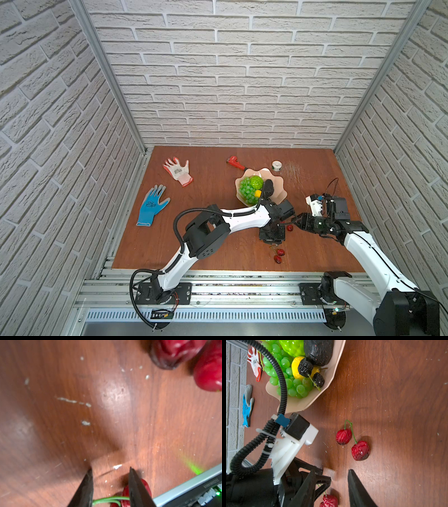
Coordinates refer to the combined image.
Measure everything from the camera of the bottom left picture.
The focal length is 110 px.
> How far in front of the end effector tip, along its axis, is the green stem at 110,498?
0.7 cm.
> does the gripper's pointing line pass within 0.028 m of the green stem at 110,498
Nope.
